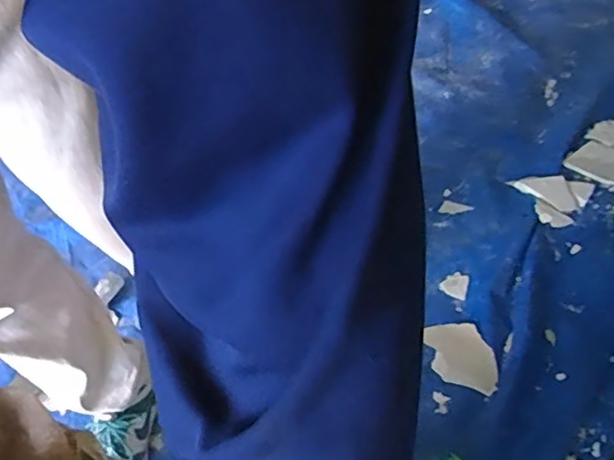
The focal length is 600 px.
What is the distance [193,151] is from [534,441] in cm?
105.8

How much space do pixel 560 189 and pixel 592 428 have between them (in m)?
0.510

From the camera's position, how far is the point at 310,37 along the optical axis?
0.121 m

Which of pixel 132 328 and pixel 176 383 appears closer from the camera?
pixel 176 383

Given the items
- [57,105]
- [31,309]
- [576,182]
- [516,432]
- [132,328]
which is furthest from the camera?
[576,182]

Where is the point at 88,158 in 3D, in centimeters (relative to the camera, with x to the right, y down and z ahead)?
(-19.8, -6.4, 54.4)

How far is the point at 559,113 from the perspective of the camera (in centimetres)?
143.6

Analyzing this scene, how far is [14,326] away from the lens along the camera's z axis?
0.769 metres

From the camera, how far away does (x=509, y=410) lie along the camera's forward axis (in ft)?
3.485

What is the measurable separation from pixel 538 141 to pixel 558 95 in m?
0.148

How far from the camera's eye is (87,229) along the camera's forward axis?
2.032 ft

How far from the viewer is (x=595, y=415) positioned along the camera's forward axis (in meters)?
1.057

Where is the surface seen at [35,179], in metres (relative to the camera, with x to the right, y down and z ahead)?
(-0.253, -0.047, 0.559)

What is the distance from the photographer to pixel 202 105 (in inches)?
5.10

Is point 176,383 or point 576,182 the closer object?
point 176,383

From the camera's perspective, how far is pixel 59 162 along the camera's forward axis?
530 millimetres

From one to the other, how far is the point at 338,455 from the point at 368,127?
0.320ft

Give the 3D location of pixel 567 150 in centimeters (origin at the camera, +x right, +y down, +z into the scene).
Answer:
(60.4, -18.4, 138.6)

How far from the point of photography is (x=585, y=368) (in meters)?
1.099

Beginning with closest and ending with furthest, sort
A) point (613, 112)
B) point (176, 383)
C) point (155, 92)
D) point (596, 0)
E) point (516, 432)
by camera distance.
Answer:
point (155, 92) < point (176, 383) < point (516, 432) < point (613, 112) < point (596, 0)

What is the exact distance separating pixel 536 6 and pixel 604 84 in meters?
0.393

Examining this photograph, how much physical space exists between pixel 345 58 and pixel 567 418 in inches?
42.86

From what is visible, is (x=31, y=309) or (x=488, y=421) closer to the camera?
(x=31, y=309)
